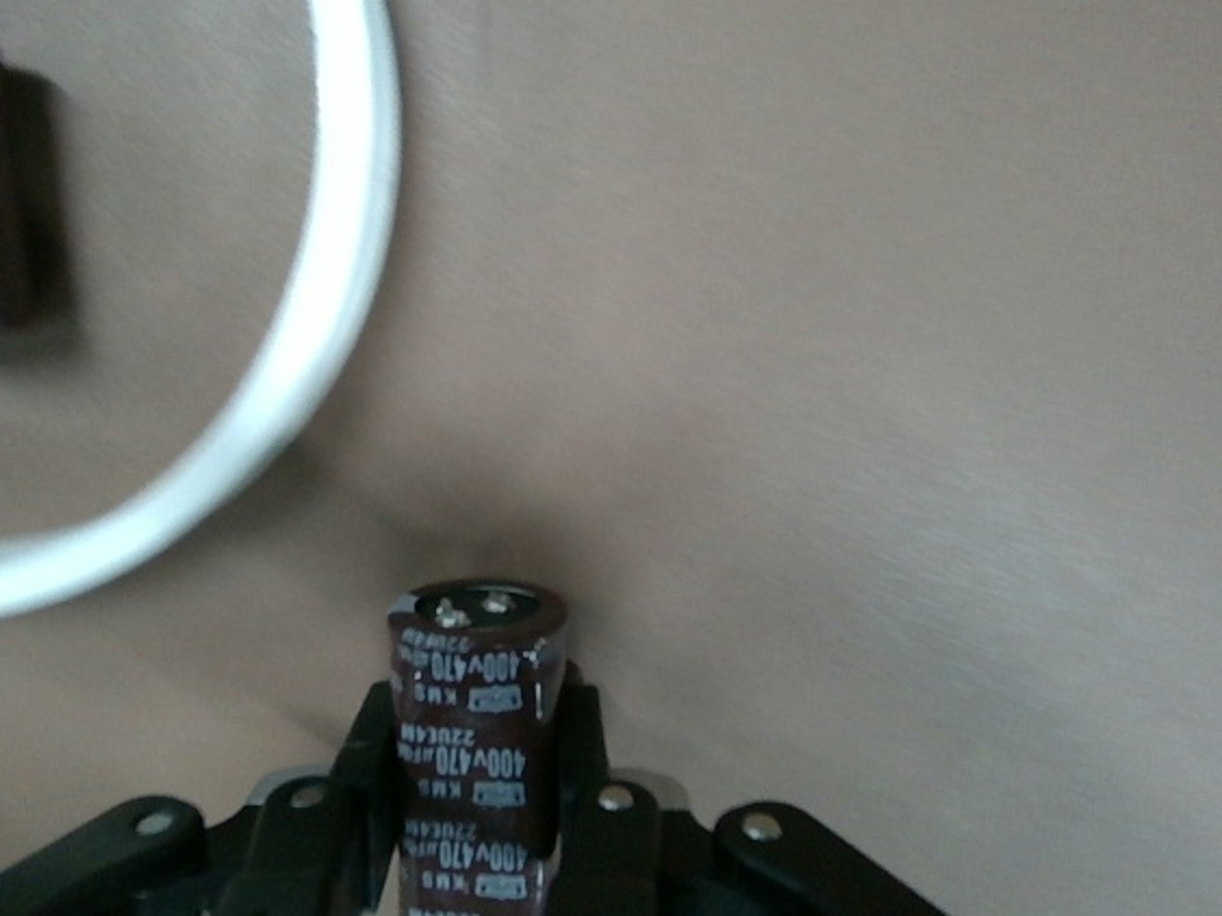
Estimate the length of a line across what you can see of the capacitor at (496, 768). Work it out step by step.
True size ≈ 2.4 cm
Endpoints: (402, 768), (554, 768)
Size in pixels = 554 - 402 = 152 px
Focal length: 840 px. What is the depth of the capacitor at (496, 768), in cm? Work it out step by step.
Depth = focal length * true size / size in pixels = 840 * 2.4 / 152 = 13.3 cm
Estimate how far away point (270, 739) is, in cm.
16.3
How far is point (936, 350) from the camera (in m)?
0.15
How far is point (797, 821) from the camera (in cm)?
11.0
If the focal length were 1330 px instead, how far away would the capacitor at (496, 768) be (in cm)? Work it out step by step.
Depth = focal length * true size / size in pixels = 1330 * 2.4 / 152 = 21.0 cm
